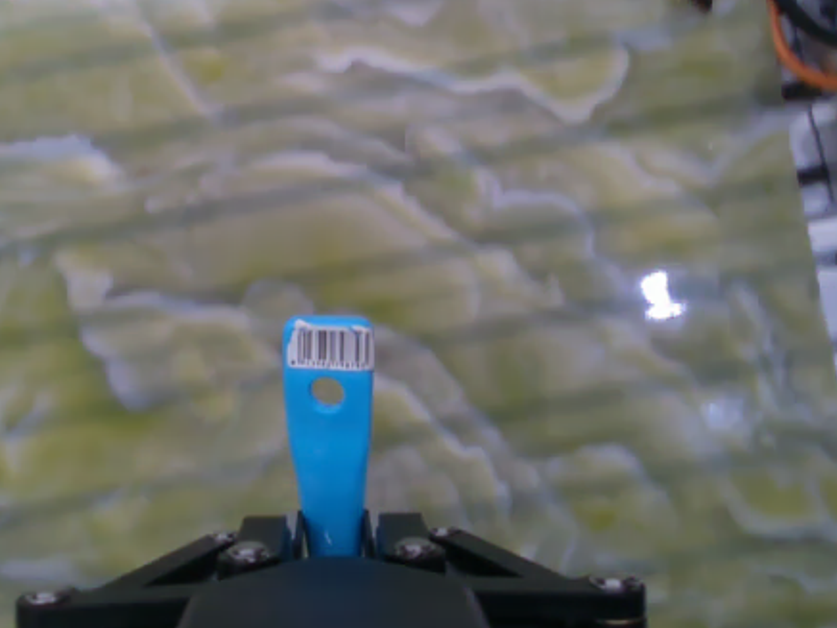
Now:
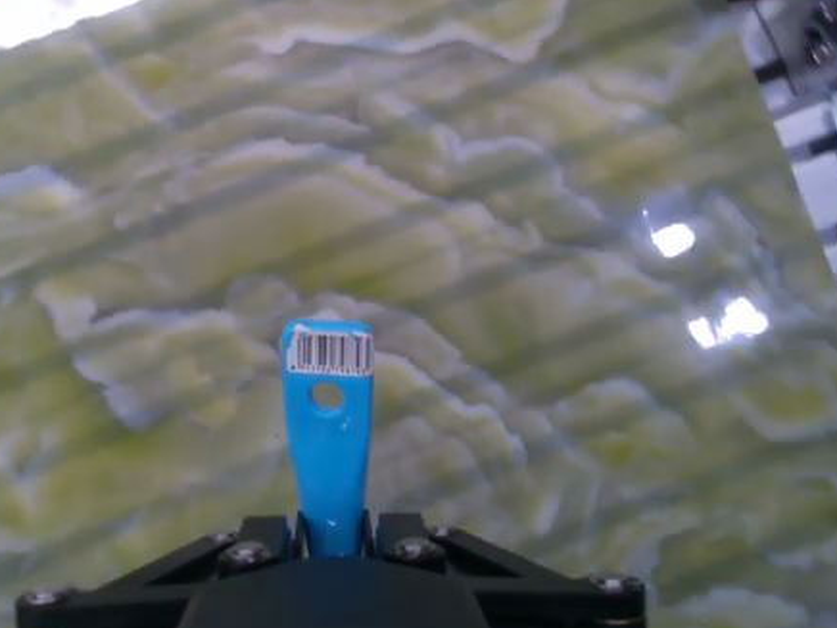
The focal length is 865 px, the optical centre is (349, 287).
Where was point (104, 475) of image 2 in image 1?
[91, 451]
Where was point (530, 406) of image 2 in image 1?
[523, 457]
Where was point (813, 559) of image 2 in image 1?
out of view
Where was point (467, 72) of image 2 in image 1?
[518, 122]
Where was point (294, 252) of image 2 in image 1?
[318, 265]
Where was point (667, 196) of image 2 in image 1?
[691, 278]
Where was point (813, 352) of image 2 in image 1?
[804, 454]
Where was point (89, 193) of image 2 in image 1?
[125, 172]
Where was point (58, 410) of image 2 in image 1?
[57, 378]
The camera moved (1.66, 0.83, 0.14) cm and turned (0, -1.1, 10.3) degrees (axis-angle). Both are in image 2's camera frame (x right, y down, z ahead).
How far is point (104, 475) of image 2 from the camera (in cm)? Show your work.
In image 1: (91, 451)
Lens distortion: small
Corrected for the turn = (91, 451) rotated by (0, 1.1, -10.3) degrees = (142, 492)
Disparity in x = 142 - 104 = 38 px
Pixels from centre = 142 - 349 = -207 px
Depth = (focal length · move right - pixels from centre · move ahead) / disparity = (865 · 1.66 - (-207) · 0.14) / 38 = (1435.9 - (-28.98)) / 38 = 1464.88 / 38 = 38.5 cm
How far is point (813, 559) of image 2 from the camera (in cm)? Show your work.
In image 1: out of view, so can't triangulate
Depth by eye ≈ 38.8 cm
